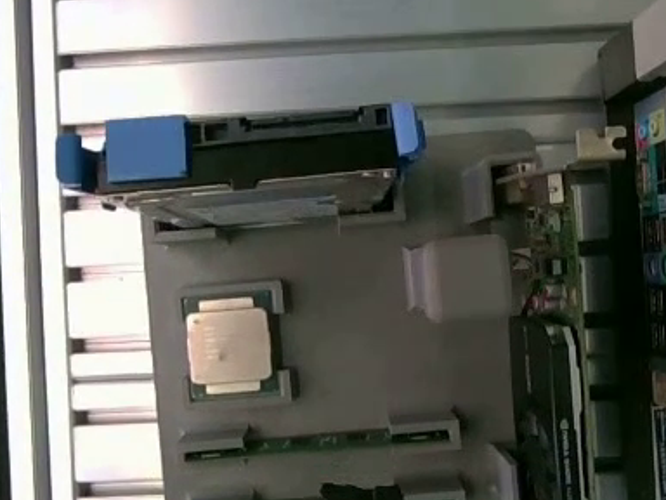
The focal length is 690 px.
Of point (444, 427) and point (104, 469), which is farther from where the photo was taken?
point (104, 469)

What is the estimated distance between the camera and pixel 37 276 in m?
0.383

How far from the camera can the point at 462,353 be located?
1.201ft

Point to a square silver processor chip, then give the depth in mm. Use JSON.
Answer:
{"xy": [231, 346], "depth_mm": 355}

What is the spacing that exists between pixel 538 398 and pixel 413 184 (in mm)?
129

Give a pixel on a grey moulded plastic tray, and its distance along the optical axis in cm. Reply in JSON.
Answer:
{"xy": [333, 335], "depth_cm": 36.8}

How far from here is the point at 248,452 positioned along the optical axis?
345mm

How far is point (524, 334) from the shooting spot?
32.1cm

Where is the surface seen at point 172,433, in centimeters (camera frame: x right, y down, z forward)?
(-8.7, 9.9, 36.8)

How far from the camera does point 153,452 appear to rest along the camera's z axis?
37.3cm

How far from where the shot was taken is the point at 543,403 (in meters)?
0.303

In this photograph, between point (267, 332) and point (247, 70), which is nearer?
point (267, 332)

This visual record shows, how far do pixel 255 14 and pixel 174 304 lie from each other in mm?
167

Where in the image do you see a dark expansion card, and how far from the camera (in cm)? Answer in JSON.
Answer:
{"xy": [554, 414], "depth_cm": 29.4}

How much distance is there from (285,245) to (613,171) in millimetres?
178

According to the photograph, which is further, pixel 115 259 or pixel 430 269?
pixel 115 259

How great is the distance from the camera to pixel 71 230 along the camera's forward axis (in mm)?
379

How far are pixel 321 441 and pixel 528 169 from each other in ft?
0.564

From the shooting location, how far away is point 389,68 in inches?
14.88

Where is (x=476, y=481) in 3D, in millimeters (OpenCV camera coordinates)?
(76, 124, 363)
